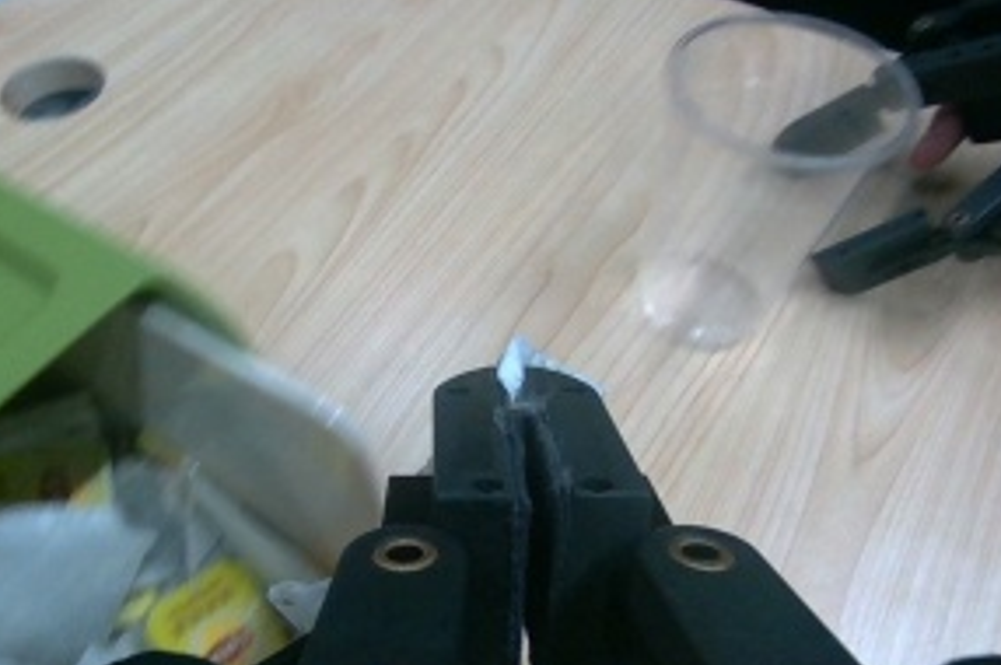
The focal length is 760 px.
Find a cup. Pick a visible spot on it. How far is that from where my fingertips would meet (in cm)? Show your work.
Where the fingertips would meet: pixel (502, 460), depth: about 11.4 cm
Cup: pixel (796, 103), depth: about 24.2 cm
Ahead = object depth - fingertip depth = 24.2 - 11.4 = 12.8 cm
Right of the fingertips: about 10.5 cm
Down from the fingertips: about -10.6 cm
Straight-line distance = sqrt(ahead^2 + right^2 + down^2) = sqrt(12.8^2 + 10.5^2 + (-10.6)^2) = 19.7 cm
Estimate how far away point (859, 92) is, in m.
0.225
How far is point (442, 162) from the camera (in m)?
0.337
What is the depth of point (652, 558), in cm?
7.3
